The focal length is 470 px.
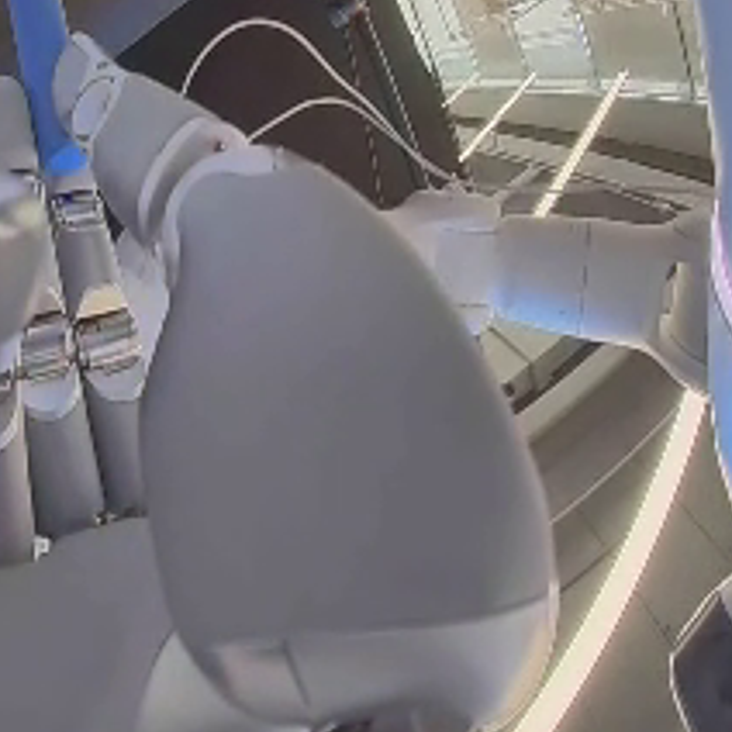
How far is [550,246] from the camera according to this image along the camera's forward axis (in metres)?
0.436

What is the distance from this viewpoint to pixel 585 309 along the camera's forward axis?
425mm

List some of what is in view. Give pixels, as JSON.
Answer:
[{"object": "blue peg", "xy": [36, 63]}]

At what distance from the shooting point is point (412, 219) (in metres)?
0.449

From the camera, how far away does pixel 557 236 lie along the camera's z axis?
1.428ft

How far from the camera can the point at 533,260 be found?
0.443 meters

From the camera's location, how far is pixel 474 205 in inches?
18.07

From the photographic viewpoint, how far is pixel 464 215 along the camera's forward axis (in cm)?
45.4
